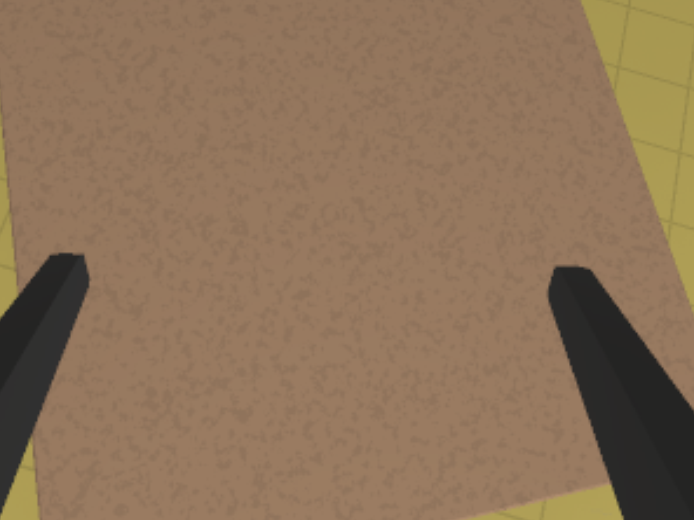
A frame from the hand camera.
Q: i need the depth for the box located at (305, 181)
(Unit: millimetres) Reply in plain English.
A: About 171 millimeters.
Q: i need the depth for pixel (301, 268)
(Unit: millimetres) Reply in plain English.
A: About 167 millimeters.
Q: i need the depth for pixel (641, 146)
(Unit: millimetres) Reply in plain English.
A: About 266 millimeters.
